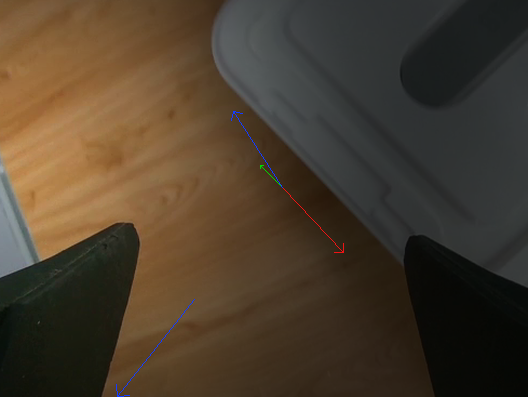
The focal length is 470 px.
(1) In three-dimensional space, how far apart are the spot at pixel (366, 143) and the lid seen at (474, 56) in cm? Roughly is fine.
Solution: Looks like 7 cm.
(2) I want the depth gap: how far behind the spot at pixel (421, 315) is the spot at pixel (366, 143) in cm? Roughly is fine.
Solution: The spot at pixel (366, 143) sits 12 cm further back.
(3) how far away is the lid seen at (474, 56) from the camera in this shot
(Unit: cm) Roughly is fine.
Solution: It's 23 cm away.
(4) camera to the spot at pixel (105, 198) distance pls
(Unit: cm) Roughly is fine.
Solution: It's 44 cm away.
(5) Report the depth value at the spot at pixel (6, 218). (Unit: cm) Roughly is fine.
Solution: I'd say 47 cm.
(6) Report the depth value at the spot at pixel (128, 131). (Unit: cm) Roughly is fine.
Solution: About 43 cm from the camera.
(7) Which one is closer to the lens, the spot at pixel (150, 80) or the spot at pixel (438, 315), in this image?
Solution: The spot at pixel (438, 315).
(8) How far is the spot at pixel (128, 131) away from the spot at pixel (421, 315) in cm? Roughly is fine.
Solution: Estimated: 36 cm.
